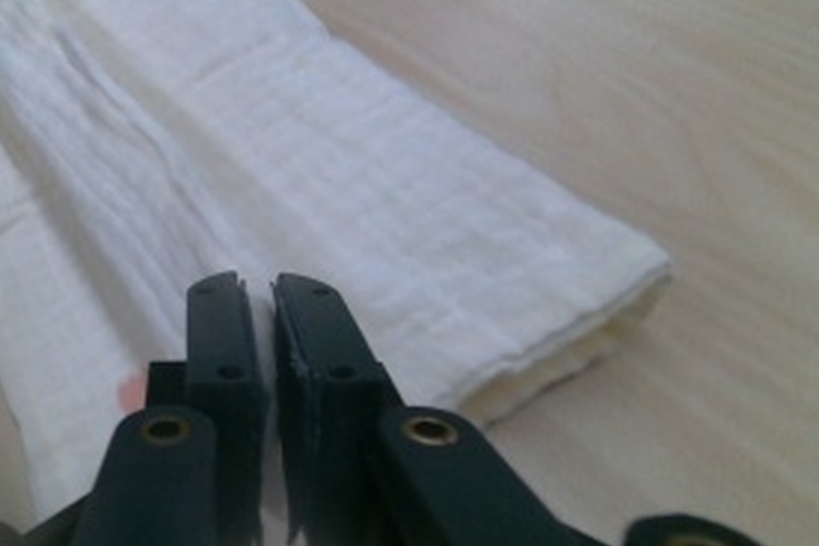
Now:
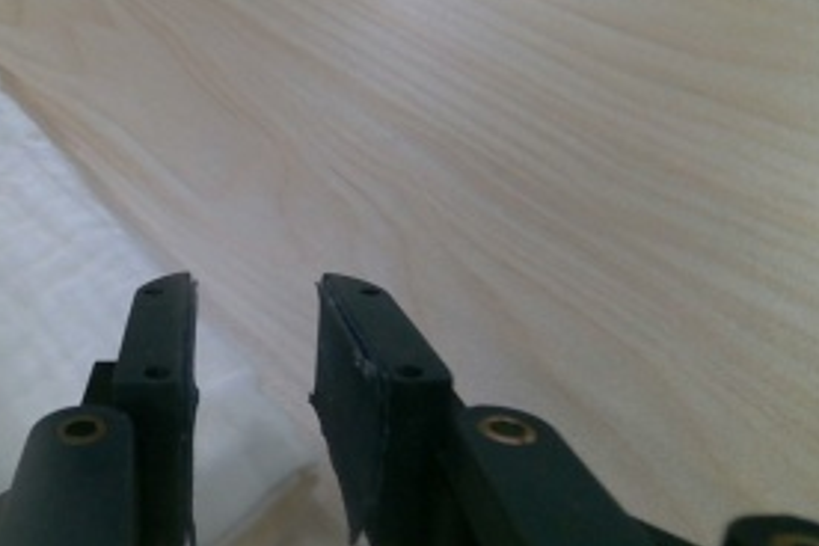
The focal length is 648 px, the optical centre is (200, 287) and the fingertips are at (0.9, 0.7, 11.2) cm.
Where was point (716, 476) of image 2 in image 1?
out of view
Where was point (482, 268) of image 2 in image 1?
[771, 153]
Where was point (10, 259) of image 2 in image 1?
[332, 114]
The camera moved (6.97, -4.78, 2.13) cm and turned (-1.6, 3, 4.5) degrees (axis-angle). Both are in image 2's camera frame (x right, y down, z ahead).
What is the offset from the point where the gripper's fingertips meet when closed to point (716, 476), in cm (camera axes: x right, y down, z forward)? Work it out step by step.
In image 1: out of view, so can't triangulate
Depth by eye: about 12.2 cm
Right of the camera = (x - centre x) * depth / focal length = (716 - 200) * 12.2 / 648 = 9.7 cm
Down from the camera = (y - centre y) * depth / focal length = (476 - 287) * 12.2 / 648 = 3.6 cm
Offset = (right, down, depth) - fingertips = (9.7, 3.6, 12.2) - (0.9, 0.7, 11.2) = (8.8, 2.9, 1.0) cm
Between the fingers? no
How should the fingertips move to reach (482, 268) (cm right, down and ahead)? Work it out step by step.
In image 1: (771, 153)
Lens distortion: small
Without the rotation = (771, 153) rotated by (1.6, -3, -4.5) degrees = (705, 99)
Disparity in x = 705 - 482 = 223 px
Pixels from centre = 705 - 200 = 505 px
Depth = (focal length * move right - pixels from centre * move ahead) / disparity = (648 * 6.97 - 505 * 2.13) / 223 = (4516.56 - 1075.65) / 223 = 3440.91 / 223 = 15.4 cm
Right of the camera = (x - centre x) * depth / focal length = (482 - 200) * 15.4 / 648 = 6.7 cm
Down from the camera = (y - centre y) * depth / focal length = (268 - 287) * 15.4 / 648 = -0.5 cm
Offset = (right, down, depth) - fingertips = (6.7, -0.5, 15.4) - (0.9, 0.7, 11.2) = (5.8, -1.2, 4.2) cm
Between the fingers? no
